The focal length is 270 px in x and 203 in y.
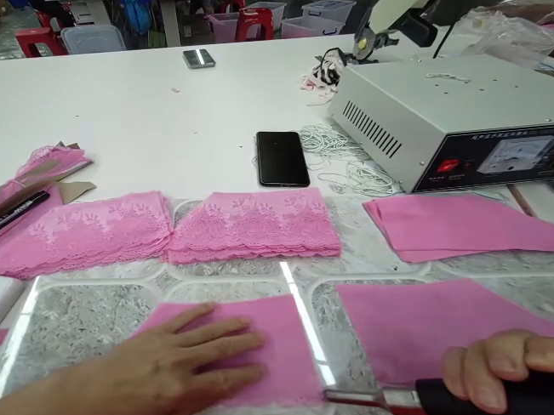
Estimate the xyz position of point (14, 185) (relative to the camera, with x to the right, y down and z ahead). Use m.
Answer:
(-0.381, -0.041, 0.312)

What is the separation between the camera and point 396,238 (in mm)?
374

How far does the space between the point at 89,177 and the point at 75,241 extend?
21.1 cm

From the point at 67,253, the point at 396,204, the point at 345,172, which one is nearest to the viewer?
the point at 67,253

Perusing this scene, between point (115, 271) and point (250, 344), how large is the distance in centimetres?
17.3

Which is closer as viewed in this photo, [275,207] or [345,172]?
[275,207]

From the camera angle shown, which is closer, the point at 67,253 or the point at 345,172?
the point at 67,253

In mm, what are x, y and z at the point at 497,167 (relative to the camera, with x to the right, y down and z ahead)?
(285, -74, 439)

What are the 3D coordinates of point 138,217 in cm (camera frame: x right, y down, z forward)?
(-17.2, 1.7, 30.8)

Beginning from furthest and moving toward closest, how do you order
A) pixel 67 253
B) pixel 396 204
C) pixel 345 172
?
pixel 345 172, pixel 396 204, pixel 67 253

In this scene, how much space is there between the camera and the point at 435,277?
355mm

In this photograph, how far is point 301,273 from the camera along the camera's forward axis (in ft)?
1.060

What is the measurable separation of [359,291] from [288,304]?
80 millimetres

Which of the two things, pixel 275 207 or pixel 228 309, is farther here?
pixel 275 207

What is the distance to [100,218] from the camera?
0.299 metres

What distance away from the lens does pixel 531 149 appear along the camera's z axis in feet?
1.424

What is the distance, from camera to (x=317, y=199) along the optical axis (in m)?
0.378

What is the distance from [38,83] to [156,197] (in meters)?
1.207

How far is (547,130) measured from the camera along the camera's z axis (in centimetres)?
41.9

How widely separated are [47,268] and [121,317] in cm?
11.8

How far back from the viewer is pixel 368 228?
0.387 m

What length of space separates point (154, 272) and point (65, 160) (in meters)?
0.291

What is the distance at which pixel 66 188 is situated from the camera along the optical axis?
0.353 meters
